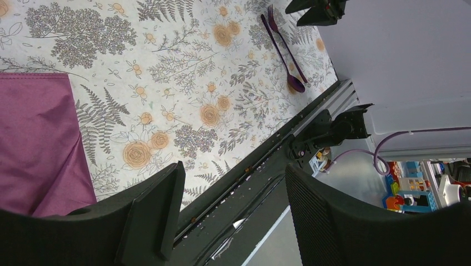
The gap between the jaw tips and the shiny cloth seen at [46, 188] is about 10 inches.
